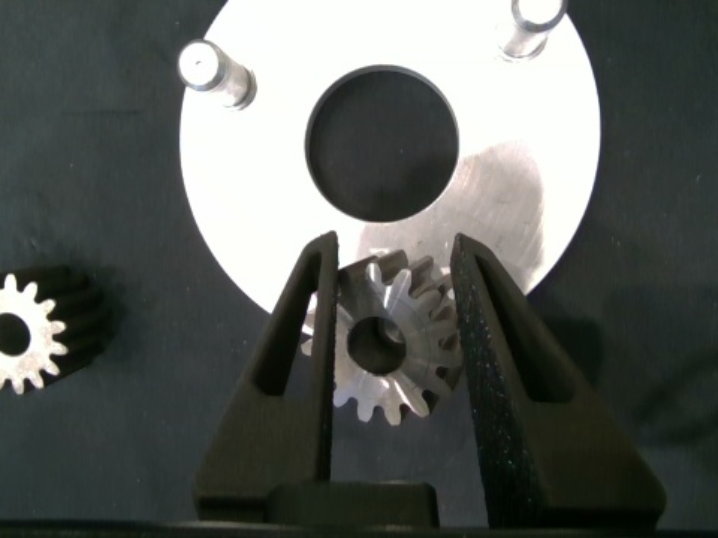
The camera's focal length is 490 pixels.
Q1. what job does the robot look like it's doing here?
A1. it seems to be handling a small metal gear, probably to put together a gear assembly.

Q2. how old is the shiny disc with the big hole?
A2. can't tell from a photo

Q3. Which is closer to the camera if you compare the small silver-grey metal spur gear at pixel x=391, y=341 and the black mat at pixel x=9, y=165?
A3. The small silver-grey metal spur gear

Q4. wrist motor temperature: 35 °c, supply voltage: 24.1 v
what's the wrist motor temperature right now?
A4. 35 °c

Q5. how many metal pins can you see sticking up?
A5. two

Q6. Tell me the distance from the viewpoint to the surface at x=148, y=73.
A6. ~16.8 centimetres

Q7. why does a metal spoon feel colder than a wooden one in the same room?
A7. metal conducts heat away from your hand faster than wood does.

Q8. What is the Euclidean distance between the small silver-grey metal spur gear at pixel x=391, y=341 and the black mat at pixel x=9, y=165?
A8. ~15.9 centimetres

